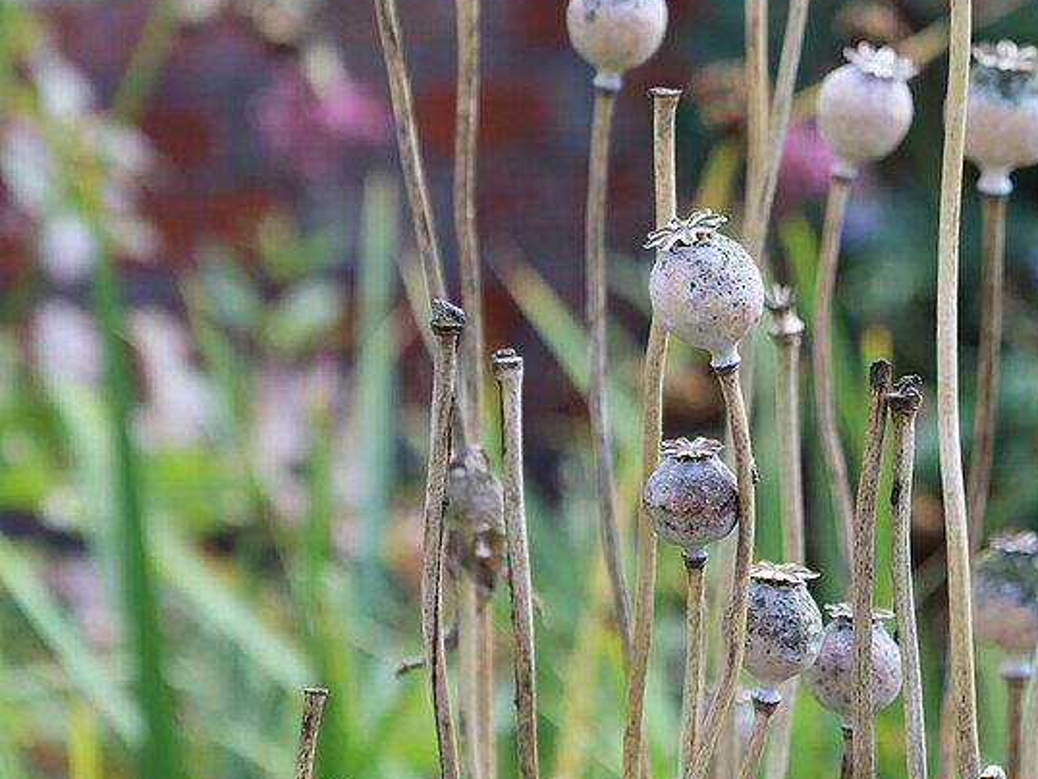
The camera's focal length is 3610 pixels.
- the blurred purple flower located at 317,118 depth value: 1.995 m
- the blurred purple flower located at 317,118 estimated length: 0.074 m
